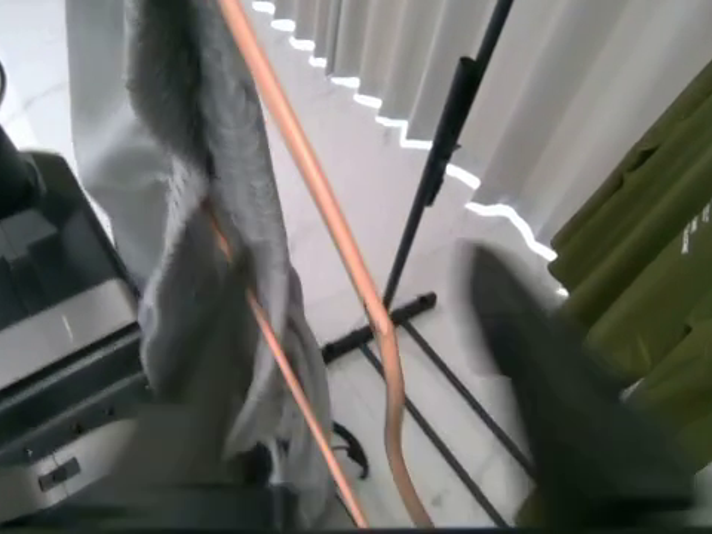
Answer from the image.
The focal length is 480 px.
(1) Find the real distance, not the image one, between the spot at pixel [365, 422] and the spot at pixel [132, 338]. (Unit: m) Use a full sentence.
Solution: distance from the spot at pixel [365, 422] to the spot at pixel [132, 338] is roughly 0.821 metres
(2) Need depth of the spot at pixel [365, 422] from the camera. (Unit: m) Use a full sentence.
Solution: From where the picture was taken, the spot at pixel [365, 422] is about 1.118 metres away.
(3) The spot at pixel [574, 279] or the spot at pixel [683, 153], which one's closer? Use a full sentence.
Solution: Between the spot at pixel [683, 153] and the spot at pixel [574, 279], the one that comes first in depth is the spot at pixel [683, 153].
